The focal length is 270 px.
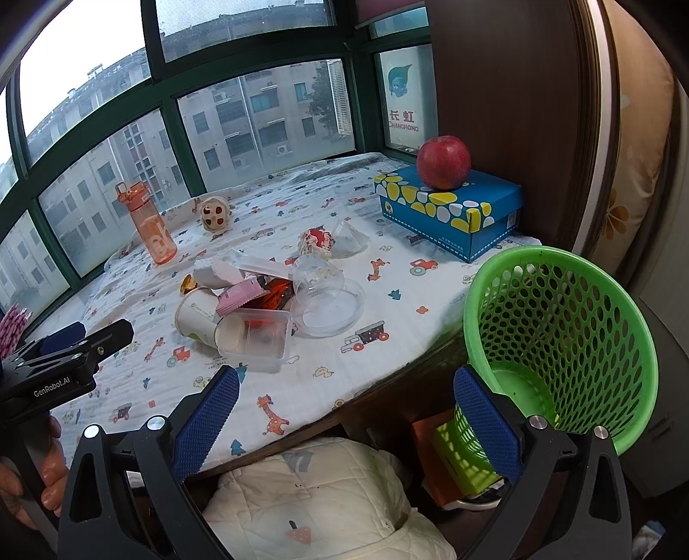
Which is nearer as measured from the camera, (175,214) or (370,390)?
(370,390)

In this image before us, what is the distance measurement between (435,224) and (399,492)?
0.433 metres

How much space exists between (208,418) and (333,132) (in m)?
0.968

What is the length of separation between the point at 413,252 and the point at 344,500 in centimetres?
35.9

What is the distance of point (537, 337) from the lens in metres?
0.344

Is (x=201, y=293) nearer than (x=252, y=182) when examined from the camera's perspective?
Yes

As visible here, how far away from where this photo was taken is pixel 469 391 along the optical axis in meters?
0.095

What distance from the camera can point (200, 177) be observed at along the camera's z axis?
0.689 m

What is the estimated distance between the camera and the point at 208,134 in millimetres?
630

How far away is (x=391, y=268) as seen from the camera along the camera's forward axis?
1.263 feet

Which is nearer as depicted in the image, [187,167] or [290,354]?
[290,354]

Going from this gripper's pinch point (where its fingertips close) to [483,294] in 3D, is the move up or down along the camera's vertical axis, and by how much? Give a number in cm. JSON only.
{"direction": "up", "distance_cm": 3.6}

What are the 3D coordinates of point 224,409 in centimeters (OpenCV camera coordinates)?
(-4.9, 4.8, 9.5)

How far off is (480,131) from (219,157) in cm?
73.4

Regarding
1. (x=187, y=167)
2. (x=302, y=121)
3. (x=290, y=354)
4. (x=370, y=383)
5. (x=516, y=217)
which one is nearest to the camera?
(x=370, y=383)

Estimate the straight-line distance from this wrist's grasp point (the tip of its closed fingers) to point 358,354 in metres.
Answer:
0.157

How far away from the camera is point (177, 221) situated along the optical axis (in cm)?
69.2

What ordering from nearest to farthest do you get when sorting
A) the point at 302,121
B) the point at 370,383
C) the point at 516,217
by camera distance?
the point at 370,383, the point at 516,217, the point at 302,121

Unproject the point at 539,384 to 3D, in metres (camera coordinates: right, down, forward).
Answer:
(0.354, 0.164, 0.362)

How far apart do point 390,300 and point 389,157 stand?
0.694 metres

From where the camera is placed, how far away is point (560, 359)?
31.6 centimetres

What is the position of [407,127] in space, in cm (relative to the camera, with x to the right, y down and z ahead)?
(27.6, -72.1, 96.3)

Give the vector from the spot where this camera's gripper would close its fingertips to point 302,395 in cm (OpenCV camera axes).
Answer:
(-4.4, 6.7, 12.6)

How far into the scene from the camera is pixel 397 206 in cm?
44.8

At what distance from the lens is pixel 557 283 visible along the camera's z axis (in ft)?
0.923

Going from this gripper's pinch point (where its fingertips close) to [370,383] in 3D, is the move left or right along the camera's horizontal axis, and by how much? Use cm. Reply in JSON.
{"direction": "right", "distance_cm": 2.6}

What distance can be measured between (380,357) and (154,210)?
0.594 meters
